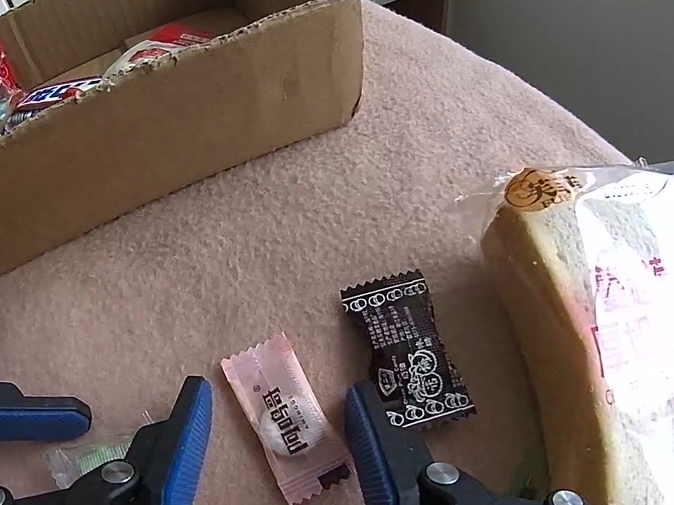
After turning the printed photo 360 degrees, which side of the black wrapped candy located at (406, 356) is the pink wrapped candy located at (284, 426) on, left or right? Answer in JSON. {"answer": "left"}
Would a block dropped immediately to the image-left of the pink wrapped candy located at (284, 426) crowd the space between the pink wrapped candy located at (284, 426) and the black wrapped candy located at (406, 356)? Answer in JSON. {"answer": "no"}
